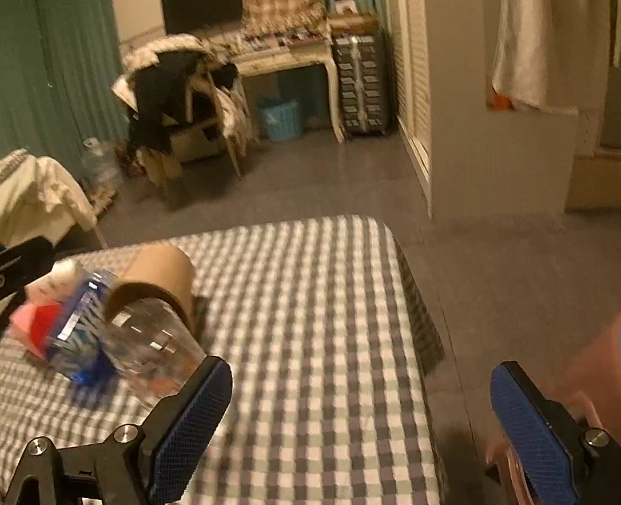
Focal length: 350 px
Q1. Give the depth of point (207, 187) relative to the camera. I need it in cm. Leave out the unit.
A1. 213.9

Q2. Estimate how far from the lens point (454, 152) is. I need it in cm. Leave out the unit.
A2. 118.1

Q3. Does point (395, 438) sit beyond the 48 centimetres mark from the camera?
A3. no

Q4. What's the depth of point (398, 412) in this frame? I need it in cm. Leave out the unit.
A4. 22.9

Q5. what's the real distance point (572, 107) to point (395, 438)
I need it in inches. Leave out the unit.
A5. 53.6

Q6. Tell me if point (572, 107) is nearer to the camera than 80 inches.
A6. yes

